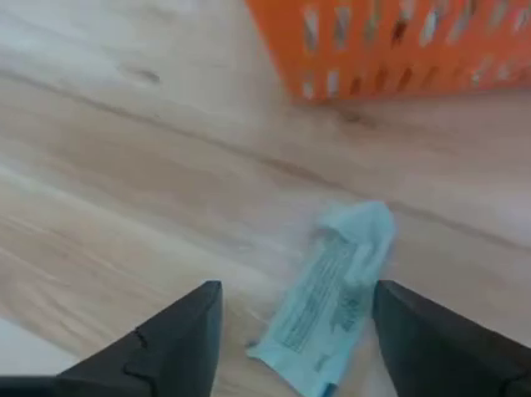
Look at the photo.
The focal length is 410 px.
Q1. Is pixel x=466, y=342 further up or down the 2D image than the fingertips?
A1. down

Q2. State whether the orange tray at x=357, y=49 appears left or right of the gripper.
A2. right

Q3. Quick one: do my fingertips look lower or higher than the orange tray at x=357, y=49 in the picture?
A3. lower

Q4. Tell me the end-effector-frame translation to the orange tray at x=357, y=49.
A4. right: 1.4 cm, then up: 6.2 cm, then forward: 1.5 cm

